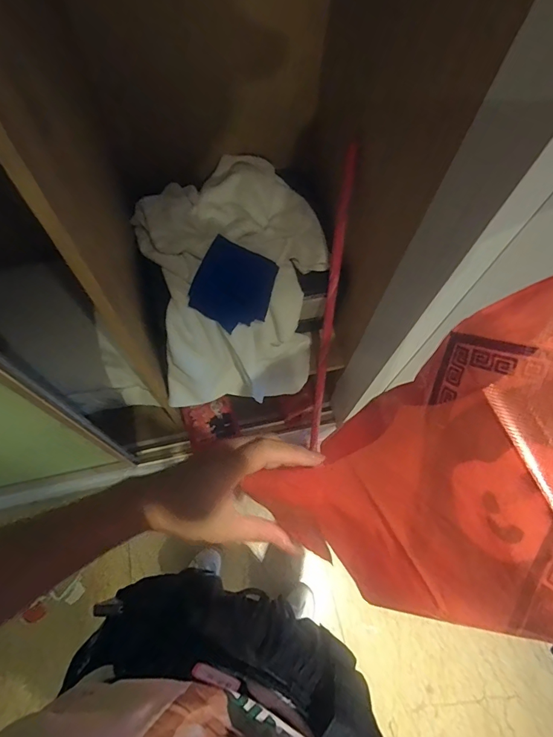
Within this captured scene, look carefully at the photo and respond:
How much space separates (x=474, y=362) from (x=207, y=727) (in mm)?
237

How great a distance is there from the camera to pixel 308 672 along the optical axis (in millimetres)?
344

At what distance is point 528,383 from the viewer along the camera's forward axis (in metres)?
0.177

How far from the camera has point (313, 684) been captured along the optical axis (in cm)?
33.8

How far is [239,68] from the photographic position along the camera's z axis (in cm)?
76.1

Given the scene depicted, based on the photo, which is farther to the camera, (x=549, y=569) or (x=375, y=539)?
(x=375, y=539)

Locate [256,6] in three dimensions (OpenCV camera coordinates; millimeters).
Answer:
(-34, -620, 684)

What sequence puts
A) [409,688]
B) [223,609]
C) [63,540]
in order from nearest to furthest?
[63,540] → [223,609] → [409,688]

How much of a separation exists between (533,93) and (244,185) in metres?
0.587

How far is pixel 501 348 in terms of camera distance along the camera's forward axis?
0.600ft

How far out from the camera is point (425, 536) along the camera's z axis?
23.4 cm

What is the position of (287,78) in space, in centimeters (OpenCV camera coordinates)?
(2.2, -58.4, 80.2)

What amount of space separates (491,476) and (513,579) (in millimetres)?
50

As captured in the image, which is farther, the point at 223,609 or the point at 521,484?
the point at 223,609

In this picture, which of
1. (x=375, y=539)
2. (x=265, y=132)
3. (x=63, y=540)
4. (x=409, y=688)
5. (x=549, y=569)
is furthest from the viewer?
(x=409, y=688)

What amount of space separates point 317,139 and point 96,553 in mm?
911

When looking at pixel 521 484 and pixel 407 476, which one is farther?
pixel 407 476

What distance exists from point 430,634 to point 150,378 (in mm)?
1043

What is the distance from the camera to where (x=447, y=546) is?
0.223 meters

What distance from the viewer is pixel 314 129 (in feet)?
2.917

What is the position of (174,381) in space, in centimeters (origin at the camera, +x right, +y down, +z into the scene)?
(-23.6, 3.0, 92.5)

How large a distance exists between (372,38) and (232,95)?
0.282m

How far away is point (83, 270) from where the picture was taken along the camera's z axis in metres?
0.482
